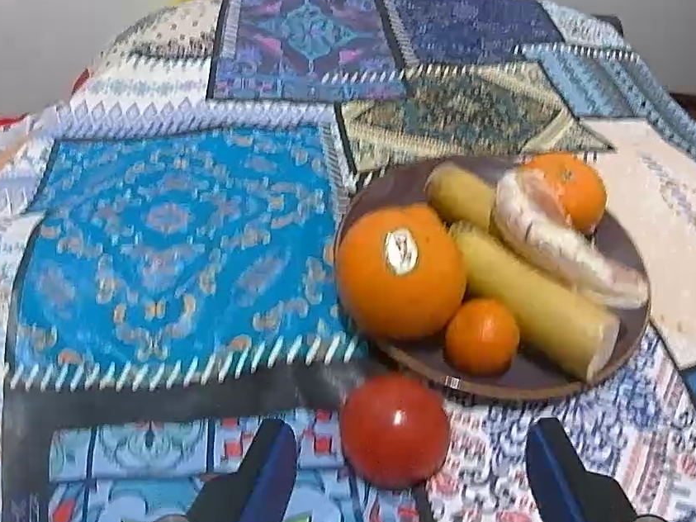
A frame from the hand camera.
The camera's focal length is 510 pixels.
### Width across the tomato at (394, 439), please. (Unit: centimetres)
4.8 centimetres

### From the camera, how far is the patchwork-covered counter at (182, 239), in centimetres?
30.3 centimetres

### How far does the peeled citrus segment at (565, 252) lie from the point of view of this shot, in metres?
0.243 metres

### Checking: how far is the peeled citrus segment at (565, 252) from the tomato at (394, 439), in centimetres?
12.2 centimetres

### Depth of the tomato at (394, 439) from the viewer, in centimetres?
20.5 centimetres

